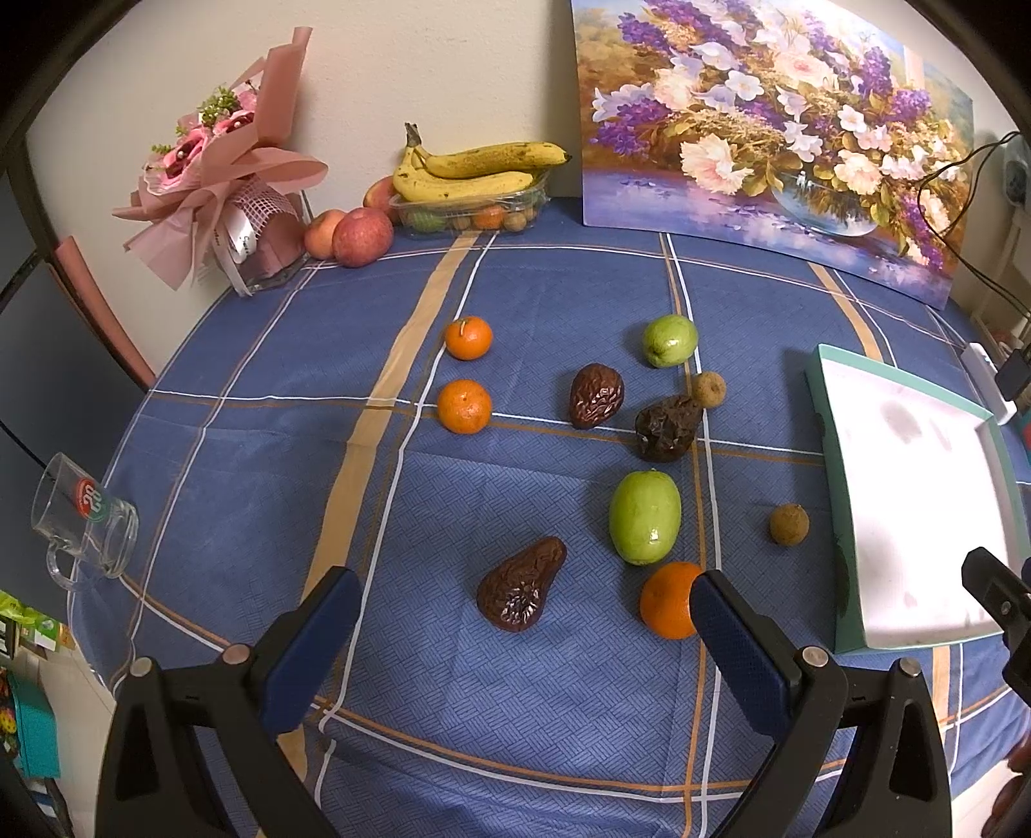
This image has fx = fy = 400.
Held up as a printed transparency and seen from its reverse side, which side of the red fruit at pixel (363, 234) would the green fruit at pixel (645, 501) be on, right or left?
Left.

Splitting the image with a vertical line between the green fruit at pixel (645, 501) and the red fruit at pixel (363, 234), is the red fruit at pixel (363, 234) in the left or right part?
Left.

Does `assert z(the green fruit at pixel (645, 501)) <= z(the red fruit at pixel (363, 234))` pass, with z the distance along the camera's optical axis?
Yes.

